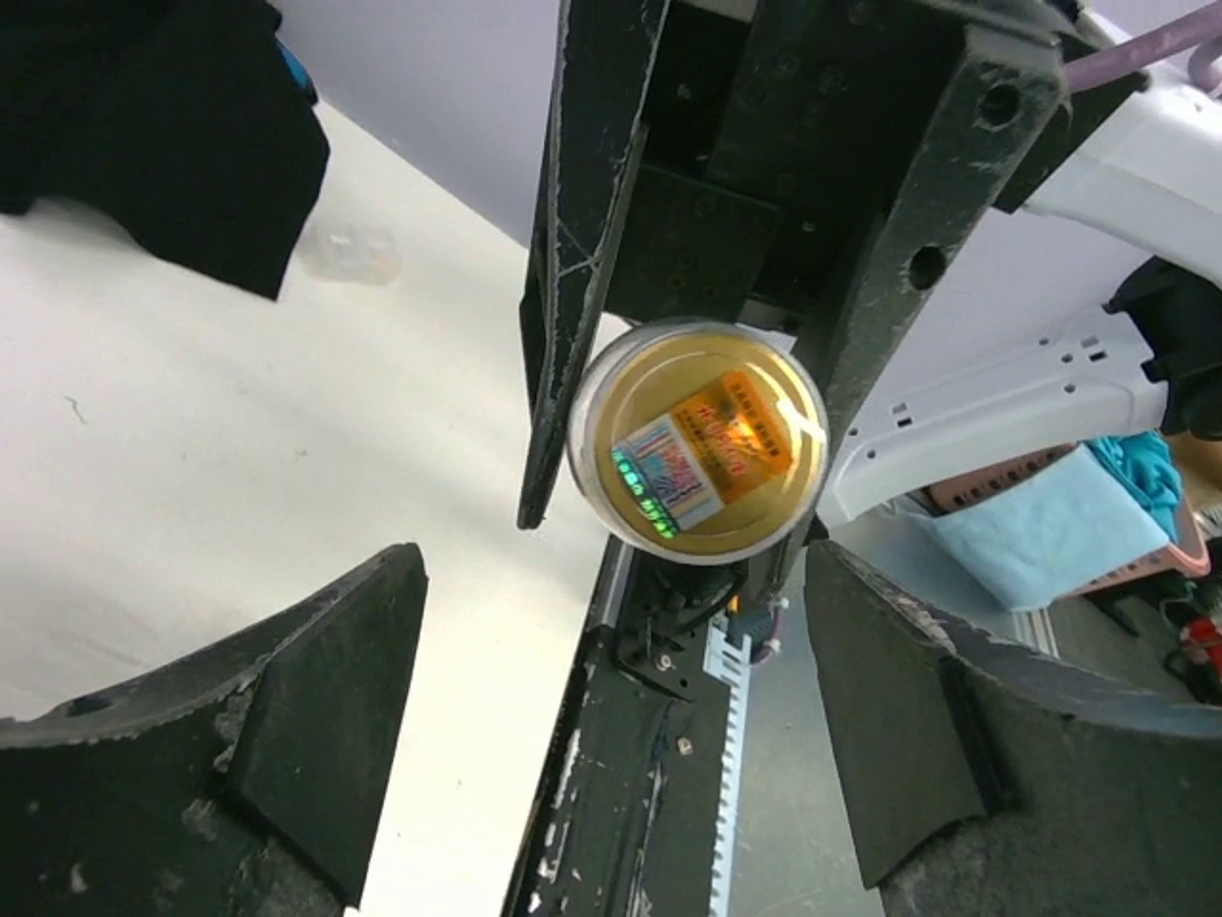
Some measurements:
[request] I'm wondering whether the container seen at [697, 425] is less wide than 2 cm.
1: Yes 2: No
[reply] 2
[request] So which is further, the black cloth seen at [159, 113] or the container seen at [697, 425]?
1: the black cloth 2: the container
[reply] 1
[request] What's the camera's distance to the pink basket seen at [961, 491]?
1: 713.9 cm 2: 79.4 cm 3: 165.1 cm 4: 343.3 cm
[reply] 2
